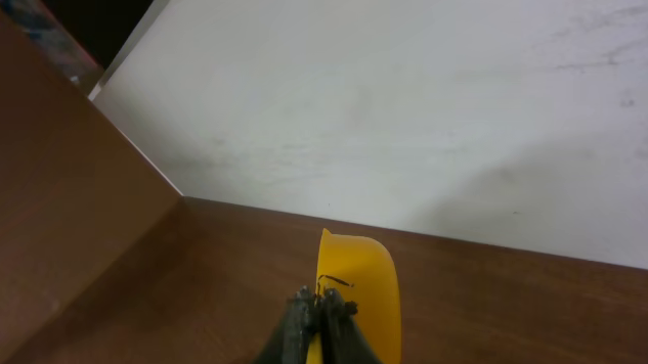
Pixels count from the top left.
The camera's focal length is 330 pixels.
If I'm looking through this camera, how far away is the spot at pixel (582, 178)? about 24.2 centimetres
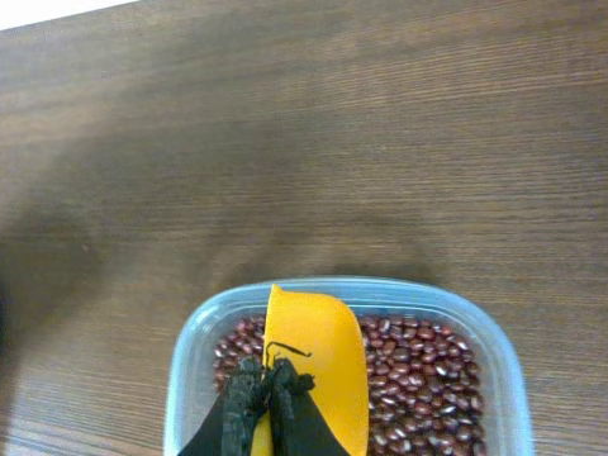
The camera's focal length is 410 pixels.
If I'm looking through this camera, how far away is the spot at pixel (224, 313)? about 21.3 centimetres
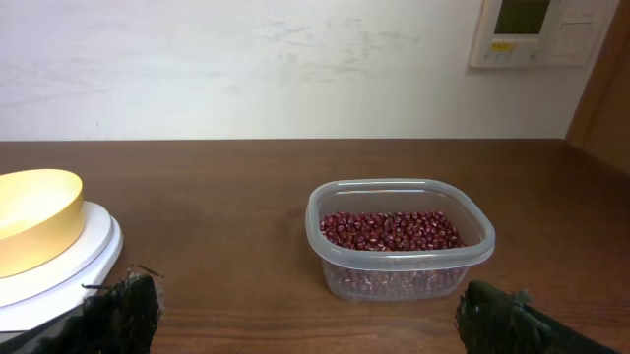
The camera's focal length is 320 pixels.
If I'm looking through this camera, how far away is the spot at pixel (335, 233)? about 31.1 centimetres
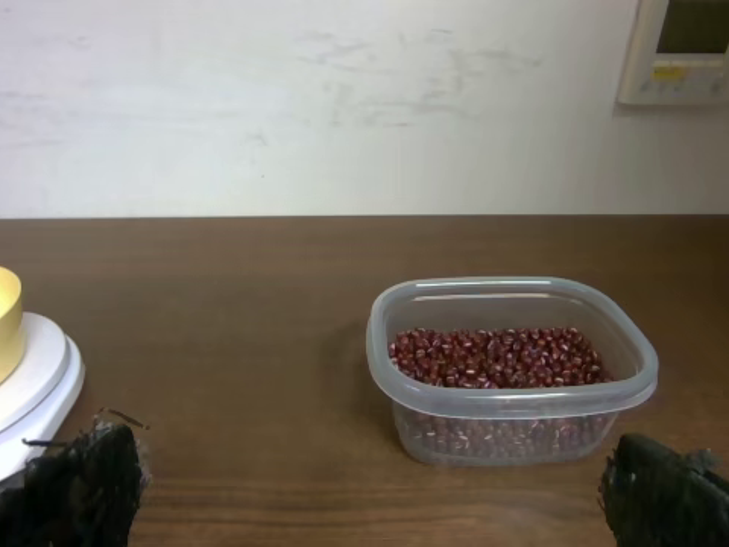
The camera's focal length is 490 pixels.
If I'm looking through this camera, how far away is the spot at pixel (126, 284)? about 47.8 centimetres
